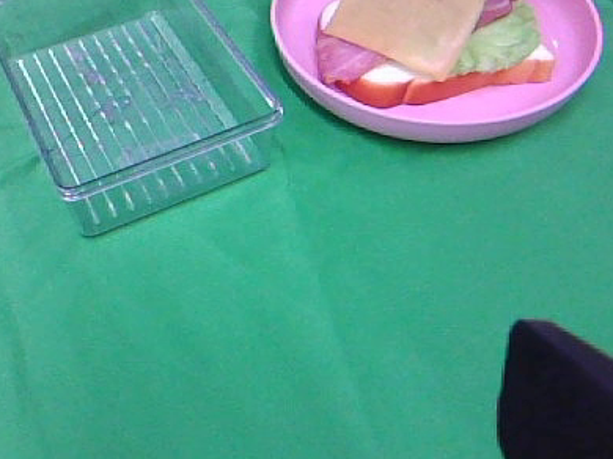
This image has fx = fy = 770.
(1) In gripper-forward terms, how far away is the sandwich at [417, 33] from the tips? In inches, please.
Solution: 15.4 in more.
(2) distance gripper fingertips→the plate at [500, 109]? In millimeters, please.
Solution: The fingertips are 412 mm from the plate at [500, 109].
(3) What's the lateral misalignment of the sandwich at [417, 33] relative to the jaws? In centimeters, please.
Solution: Probably 13.3 cm to the right.
